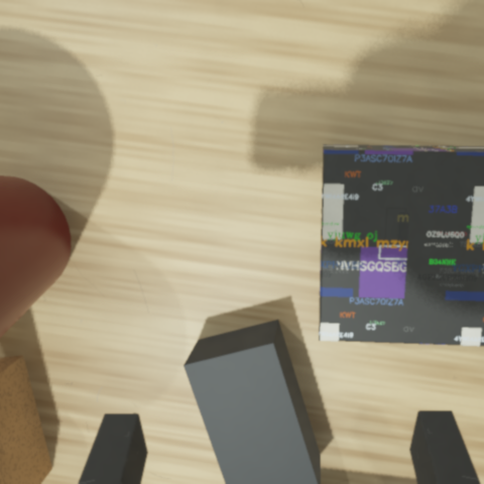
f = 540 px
Operator: After going 4.1 inches forward, am I still short of the box at 441,244?
A) Yes
B) No
Robot: B)
Operator: For the next grasp on the box at 441,244, shift left or shift right?
A) left
B) right
Robot: B)
Operator: To center the gripper on the block at 253,407, go left or right?
A) right
B) left
Robot: B)
